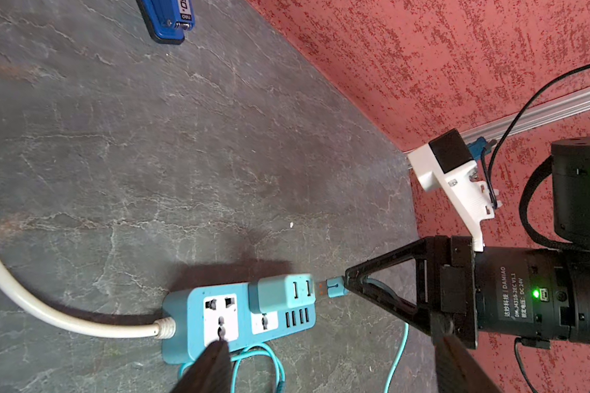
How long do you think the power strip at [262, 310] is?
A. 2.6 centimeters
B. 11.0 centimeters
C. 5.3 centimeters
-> B
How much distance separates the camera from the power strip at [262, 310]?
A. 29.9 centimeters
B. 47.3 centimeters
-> A
